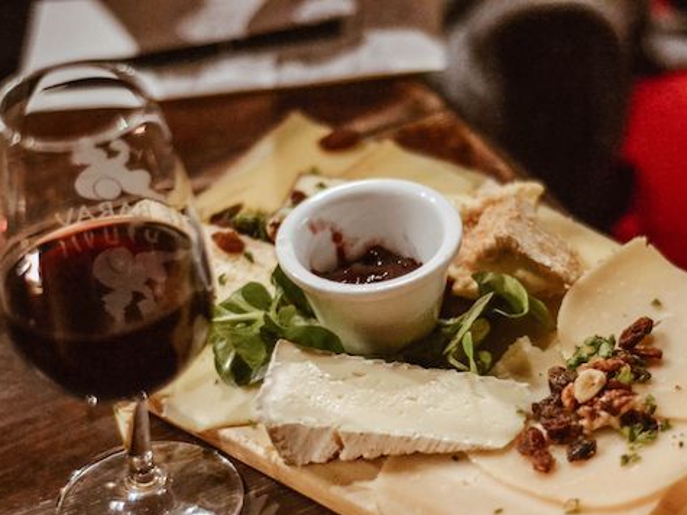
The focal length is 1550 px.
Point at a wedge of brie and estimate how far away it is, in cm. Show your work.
Position in the image: (381, 408)
Endpoints: (256, 402), (522, 414)
Apparent size = √((522 - 256)² + (414 - 402)²) = 266 px
True size ≈ 8.6 cm
Distance = focal length × true size / apparent size = 1550 × 8.6 / 266 = 50.1 cm
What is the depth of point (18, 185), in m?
0.468
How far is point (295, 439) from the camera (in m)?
0.500
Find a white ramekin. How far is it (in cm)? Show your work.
Position in the image: (363, 230)
Endpoints: (326, 190), (424, 334)
Apparent size = √((424 - 326)² + (334 - 190)²) = 174 px
True size ≈ 6.0 cm
Distance = focal length × true size / apparent size = 1550 × 6.0 / 174 = 53.4 cm
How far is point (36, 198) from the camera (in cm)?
47.6
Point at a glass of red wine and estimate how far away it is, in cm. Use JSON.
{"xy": [110, 298], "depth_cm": 46.0}
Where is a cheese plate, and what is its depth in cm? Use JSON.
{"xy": [482, 478], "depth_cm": 48.9}
